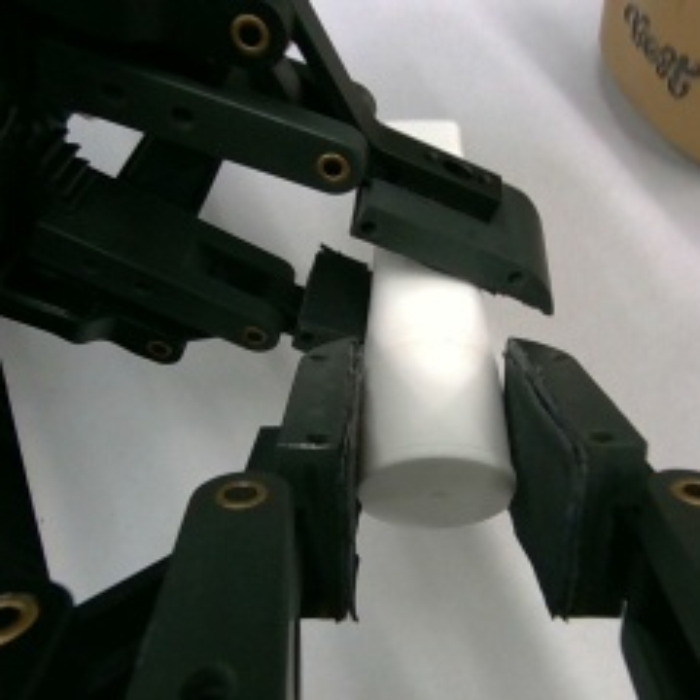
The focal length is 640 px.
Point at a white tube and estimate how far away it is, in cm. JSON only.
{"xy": [436, 462], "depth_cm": 7.6}
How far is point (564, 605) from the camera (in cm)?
7.3
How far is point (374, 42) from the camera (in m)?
0.241
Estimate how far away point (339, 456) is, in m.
0.066
